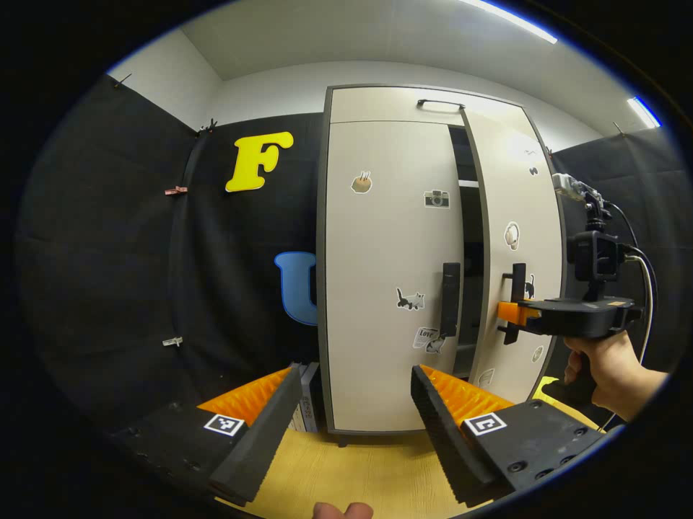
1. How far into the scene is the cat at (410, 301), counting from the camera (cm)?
Around 40.6 cm.
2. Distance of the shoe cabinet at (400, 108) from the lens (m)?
It's roughly 0.403 m from the lens.
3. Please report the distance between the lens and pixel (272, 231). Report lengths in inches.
The depth is 33.4 in.
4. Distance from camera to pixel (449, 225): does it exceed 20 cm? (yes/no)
yes
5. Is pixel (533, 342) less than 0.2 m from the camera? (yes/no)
no
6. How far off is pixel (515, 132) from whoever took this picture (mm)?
It's about 371 mm away.
